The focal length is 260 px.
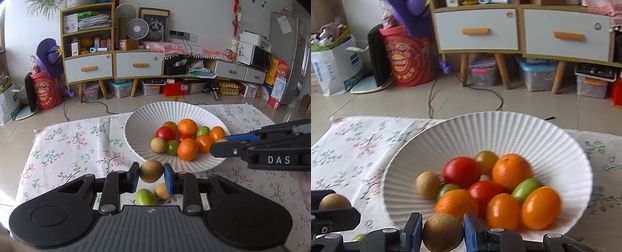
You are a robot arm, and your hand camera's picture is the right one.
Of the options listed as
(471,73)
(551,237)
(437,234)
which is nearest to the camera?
(551,237)

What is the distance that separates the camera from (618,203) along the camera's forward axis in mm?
242

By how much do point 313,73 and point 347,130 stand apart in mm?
1374

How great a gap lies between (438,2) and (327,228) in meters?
1.131

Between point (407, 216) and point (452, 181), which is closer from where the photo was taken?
point (407, 216)

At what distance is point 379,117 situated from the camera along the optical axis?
450 millimetres

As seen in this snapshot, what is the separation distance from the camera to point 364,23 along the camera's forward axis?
1.498m

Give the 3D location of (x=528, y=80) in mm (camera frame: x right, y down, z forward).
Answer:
(284, -210, 1161)

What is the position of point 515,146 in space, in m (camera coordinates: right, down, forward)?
(0.057, 0.023, 0.303)

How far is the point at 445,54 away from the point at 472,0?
0.304 m

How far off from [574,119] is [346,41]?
4.374 ft

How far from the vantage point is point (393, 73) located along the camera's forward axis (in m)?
1.379

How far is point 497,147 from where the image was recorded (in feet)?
1.016

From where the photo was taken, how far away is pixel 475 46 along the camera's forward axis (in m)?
1.113

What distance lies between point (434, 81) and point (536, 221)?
116.9 centimetres

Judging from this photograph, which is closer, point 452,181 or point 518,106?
point 452,181

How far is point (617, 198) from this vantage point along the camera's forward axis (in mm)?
248

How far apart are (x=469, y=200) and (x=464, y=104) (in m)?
0.946

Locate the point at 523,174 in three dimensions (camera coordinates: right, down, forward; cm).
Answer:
(5.5, 4.5, 24.1)

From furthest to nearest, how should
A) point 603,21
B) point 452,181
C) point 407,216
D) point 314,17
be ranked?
point 314,17 → point 603,21 → point 452,181 → point 407,216

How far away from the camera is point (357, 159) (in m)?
0.359

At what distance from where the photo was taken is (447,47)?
115.1 centimetres

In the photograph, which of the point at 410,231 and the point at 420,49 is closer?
the point at 410,231
